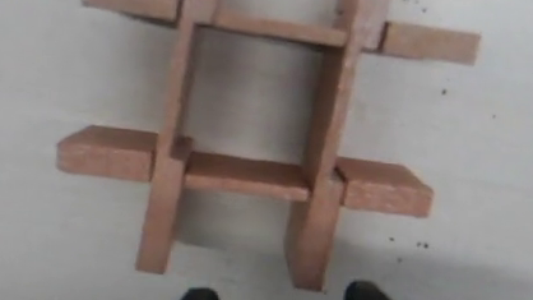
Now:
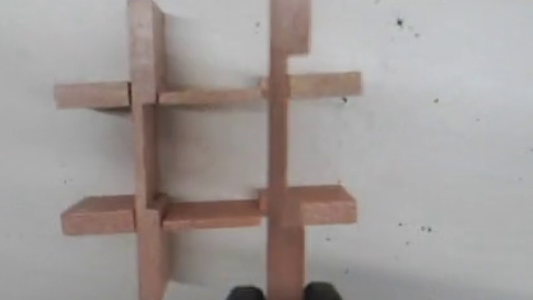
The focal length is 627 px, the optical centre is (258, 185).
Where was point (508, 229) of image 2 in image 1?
[531, 245]
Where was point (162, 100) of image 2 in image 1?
moved
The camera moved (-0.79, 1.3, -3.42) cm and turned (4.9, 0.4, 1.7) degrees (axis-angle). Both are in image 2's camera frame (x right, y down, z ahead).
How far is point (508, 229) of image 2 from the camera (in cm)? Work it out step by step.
Match in image 1: (531, 245)
Lens distortion: small
With the camera's turn undone = (531, 245) rotated by (-4.9, -0.4, -1.7) degrees = (531, 291)
Shift in y = 291 − 229 = 62 px
Pixels from centre = 291 − 185 = 106 px
Depth = (focal length × move down − pixels from centre × move ahead) ÷ shift = (627 × 1.3 − 106 × (-3.42)) ÷ 62 = (815.1 − (-362.52)) ÷ 62 = 1177.62 ÷ 62 = 19.0 cm
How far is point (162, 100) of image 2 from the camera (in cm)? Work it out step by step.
Match in image 1: it moved, so can't triangulate
Estimated depth ≈ 16.0 cm
